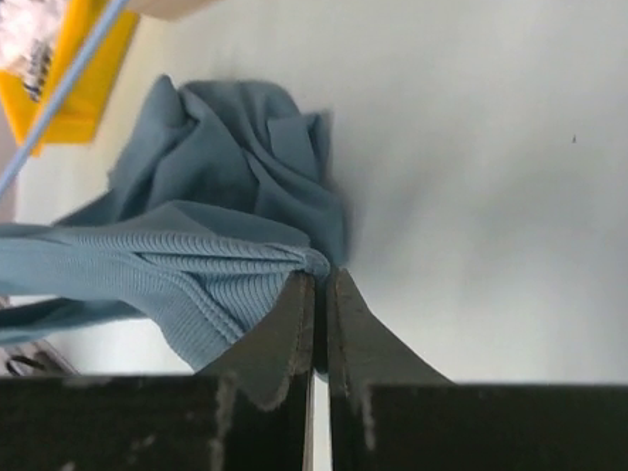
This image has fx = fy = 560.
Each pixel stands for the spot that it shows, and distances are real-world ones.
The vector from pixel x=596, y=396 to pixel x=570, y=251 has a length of 21.0 cm.
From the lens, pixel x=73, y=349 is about 59.4 cm away.
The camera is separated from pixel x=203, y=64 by 41.3 cm.
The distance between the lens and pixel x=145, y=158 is 33.3 cm.
